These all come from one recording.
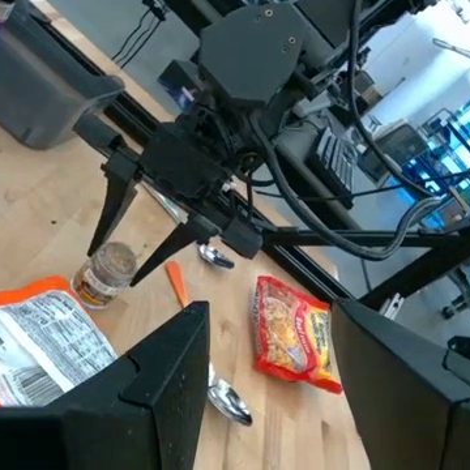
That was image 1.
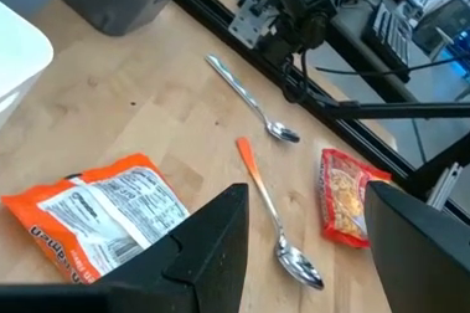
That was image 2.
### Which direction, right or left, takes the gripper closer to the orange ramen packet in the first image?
left

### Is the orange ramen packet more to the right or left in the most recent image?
left

